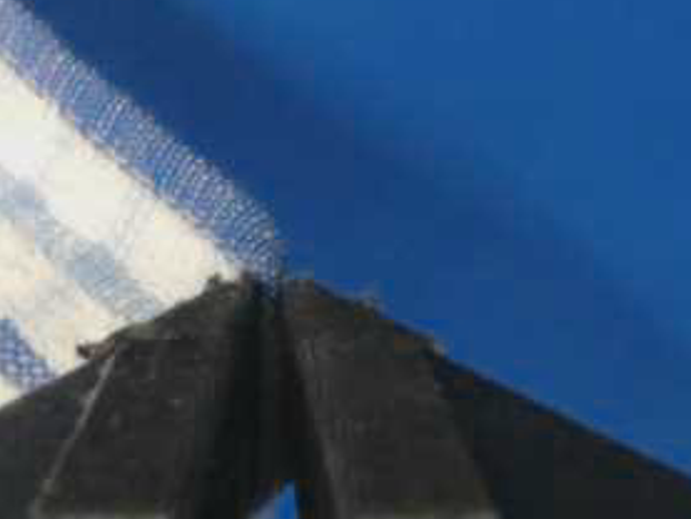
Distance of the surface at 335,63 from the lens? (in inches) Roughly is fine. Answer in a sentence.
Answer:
Along the camera's viewing axis, the surface at 335,63 is 9 in out.
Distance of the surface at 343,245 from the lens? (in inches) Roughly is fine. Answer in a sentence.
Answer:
Along the camera's viewing axis, the surface at 343,245 is 9 in out.
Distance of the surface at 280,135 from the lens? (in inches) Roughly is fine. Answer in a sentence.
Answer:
Along the camera's viewing axis, the surface at 280,135 is 9 in out.
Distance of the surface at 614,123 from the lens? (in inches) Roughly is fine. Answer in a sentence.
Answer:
Along the camera's viewing axis, the surface at 614,123 is 9 in out.
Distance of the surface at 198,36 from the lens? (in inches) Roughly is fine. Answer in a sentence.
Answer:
Along the camera's viewing axis, the surface at 198,36 is 9 in out.
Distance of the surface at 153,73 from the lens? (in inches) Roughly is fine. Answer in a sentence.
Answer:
Along the camera's viewing axis, the surface at 153,73 is 9 in out.
